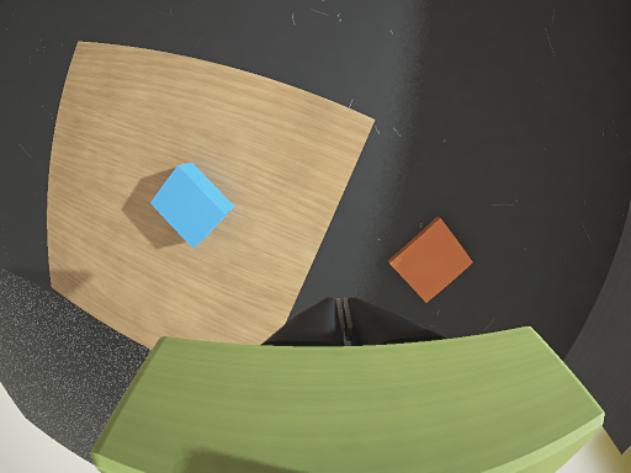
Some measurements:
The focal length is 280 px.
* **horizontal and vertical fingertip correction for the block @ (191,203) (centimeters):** left 11.2 and up 2.3
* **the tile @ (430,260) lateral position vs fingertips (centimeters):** right 9.8
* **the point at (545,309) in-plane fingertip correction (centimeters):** right 29.1 and down 11.3
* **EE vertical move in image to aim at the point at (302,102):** up
